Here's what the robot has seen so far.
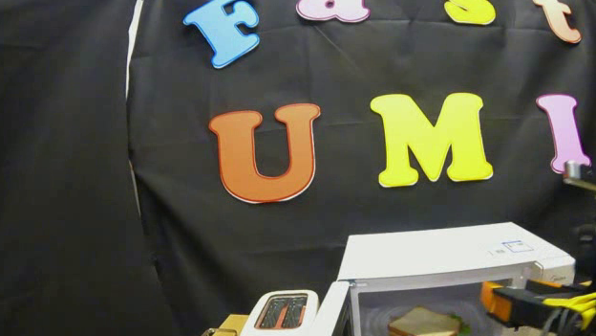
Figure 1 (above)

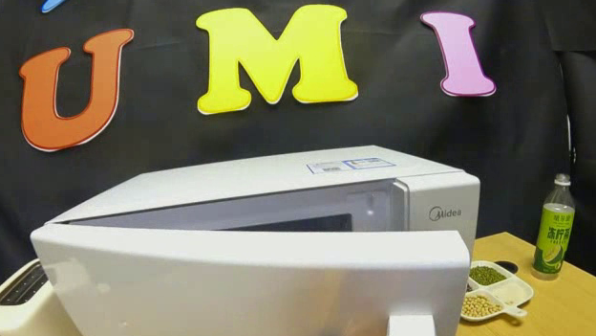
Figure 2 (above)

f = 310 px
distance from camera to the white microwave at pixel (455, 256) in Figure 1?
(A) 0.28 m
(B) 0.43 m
(B) 0.43 m
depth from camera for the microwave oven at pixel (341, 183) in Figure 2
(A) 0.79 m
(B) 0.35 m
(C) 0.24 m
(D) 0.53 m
(C) 0.24 m
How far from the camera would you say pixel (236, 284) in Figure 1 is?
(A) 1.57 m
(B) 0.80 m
(B) 0.80 m
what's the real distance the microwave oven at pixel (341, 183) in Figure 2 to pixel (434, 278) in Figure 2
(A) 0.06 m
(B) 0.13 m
(B) 0.13 m
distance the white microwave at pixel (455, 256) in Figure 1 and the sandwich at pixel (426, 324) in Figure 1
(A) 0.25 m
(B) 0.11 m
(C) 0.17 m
(C) 0.17 m
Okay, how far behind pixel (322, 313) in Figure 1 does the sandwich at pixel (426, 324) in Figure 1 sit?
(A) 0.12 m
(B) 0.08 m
(A) 0.12 m
